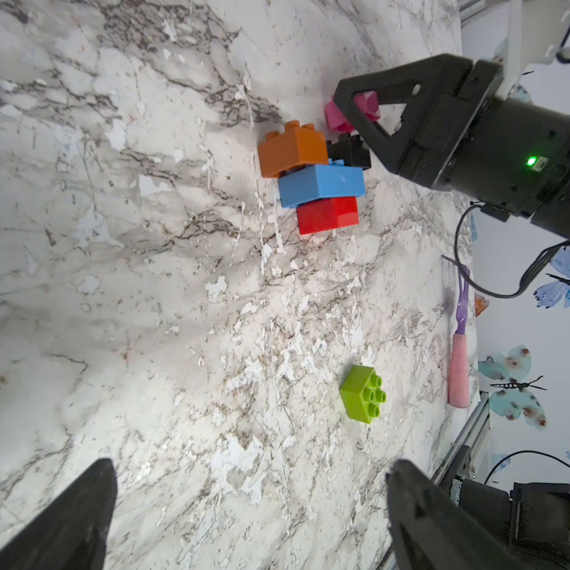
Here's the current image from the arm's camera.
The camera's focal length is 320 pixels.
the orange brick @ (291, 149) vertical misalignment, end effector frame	up: 7.2 cm
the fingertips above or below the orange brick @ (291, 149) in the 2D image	below
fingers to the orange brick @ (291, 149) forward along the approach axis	14.2 cm
